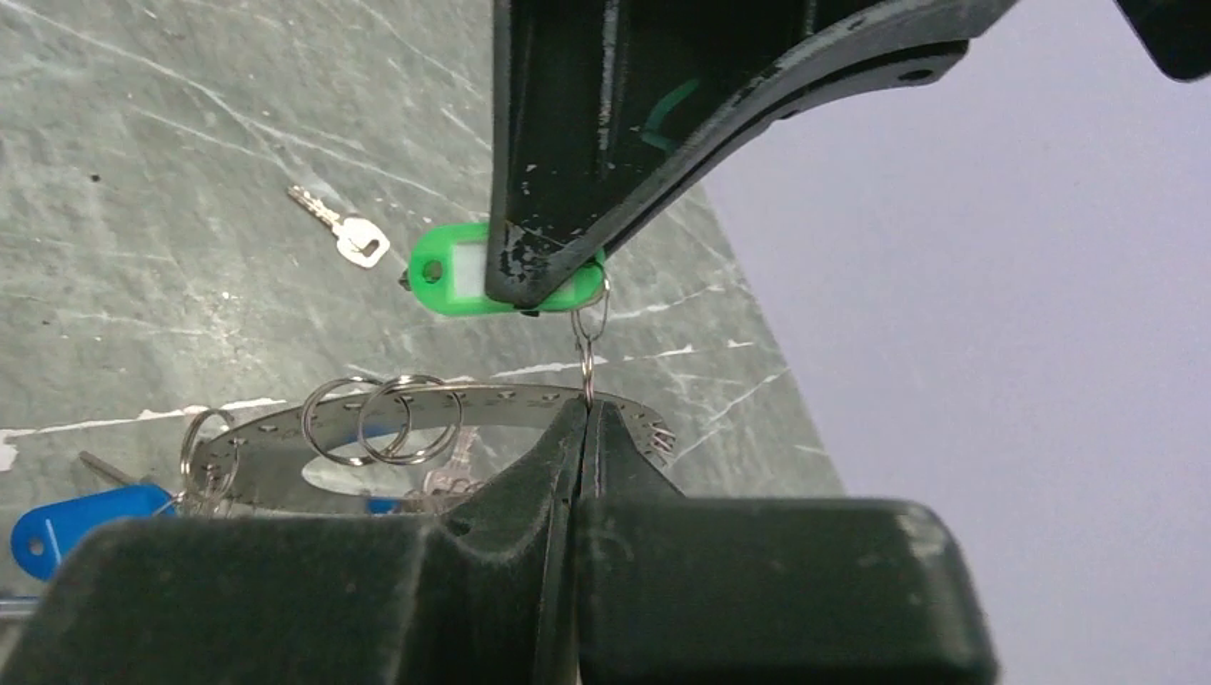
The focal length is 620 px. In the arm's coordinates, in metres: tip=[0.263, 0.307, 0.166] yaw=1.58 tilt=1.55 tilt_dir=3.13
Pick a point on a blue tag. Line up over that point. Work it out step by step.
Blue tag: at (52, 527)
Where the gripper would land: (318, 571)
Error right in the picture ≈ -0.083 m
Error up in the picture ≈ -0.012 m (as if seen from straight overhead; perspective puts the point's pixel above the landing spot)
Picture right, in the arm's axes = (cos(yaw), sin(yaw)) = (cos(1.58), sin(1.58)) = (-0.009, 1.000)
Picture up, in the arm's axes = (-sin(yaw), cos(yaw)) = (-1.000, -0.009)
Move = error right × picture right + error up × picture up = -0.083 × (-0.009, 1.000) + (-0.012) × (-1.000, -0.009) = (0.013, -0.083) m
Goal = tip + move = (0.263, 0.307) + (0.013, -0.083) = (0.276, 0.224) m
Length of the move = √(0.013² + (-0.083)²) = 0.084 m
Lined up already (within 0.02 m)? 0.084 ≥ 0.02, so no
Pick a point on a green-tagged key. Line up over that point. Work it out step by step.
Green-tagged key: at (447, 264)
Where the gripper would land: (318, 571)
Error right in the picture ≈ -0.041 m (as if seen from straight overhead; perspective puts the point's pixel right of the landing spot)
Error up in the picture ≈ 0.030 m
Picture right, in the arm's axes = (cos(yaw), sin(yaw)) = (cos(1.58), sin(1.58)) = (-0.009, 1.000)
Picture up, in the arm's axes = (-sin(yaw), cos(yaw)) = (-1.000, -0.009)
Move = error right × picture right + error up × picture up = -0.041 × (-0.009, 1.000) + 0.030 × (-1.000, -0.009) = (-0.030, -0.041) m
Goal = tip + move = (0.263, 0.307) + (-0.030, -0.041) = (0.233, 0.266) m
Length of the move = √((-0.030)² + (-0.041)²) = 0.051 m
Lined up already (within 0.02 m)? 0.051 ≥ 0.02, so no
